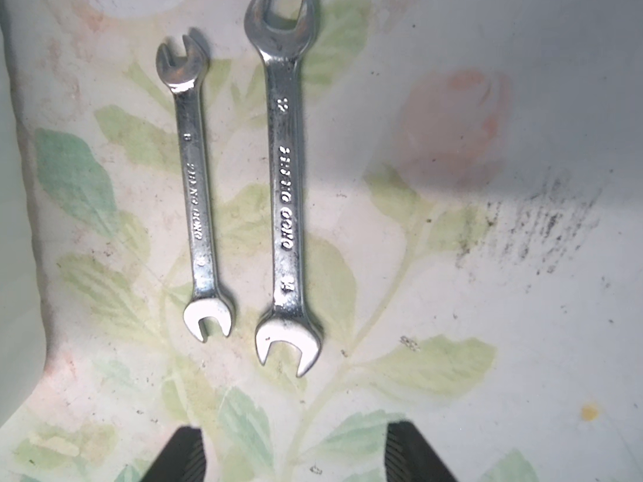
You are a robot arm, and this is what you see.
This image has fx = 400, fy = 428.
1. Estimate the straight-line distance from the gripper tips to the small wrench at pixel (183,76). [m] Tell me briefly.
0.126 m away.
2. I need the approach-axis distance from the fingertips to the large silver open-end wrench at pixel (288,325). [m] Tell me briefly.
0.072 m in the pointing direction.
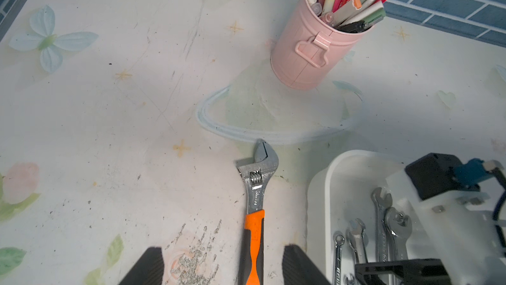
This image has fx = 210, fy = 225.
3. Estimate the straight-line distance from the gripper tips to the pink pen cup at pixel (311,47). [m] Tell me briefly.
0.249 m away.
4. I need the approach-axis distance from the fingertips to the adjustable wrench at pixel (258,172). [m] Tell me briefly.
0.163 m in the pointing direction.
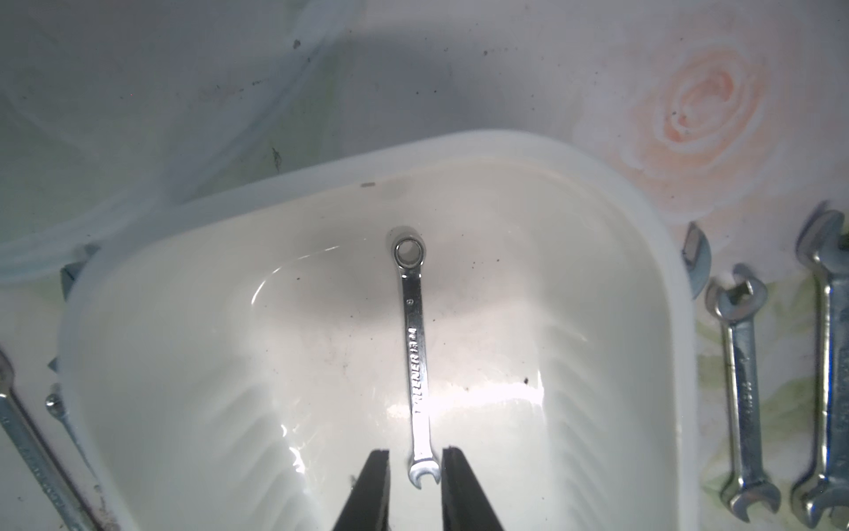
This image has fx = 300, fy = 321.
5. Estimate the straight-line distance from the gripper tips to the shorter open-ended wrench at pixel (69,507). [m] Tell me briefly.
0.232 m away.
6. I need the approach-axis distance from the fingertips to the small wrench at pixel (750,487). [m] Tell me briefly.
0.027 m in the pointing direction.
